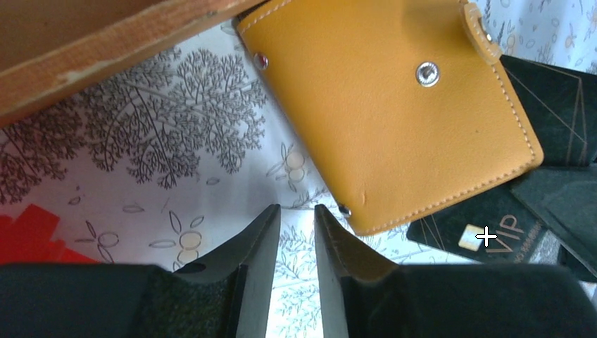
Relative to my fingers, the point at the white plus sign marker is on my right.
